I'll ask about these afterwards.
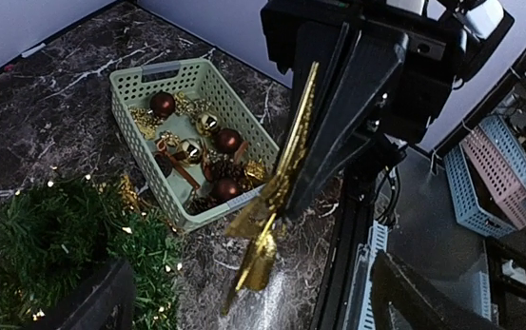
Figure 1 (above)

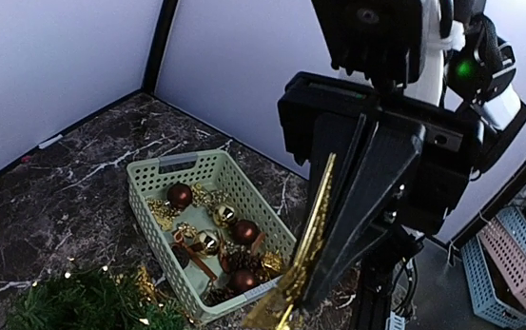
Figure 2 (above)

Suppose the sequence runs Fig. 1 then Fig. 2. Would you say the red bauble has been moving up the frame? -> no
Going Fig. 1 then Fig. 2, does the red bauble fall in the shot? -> yes
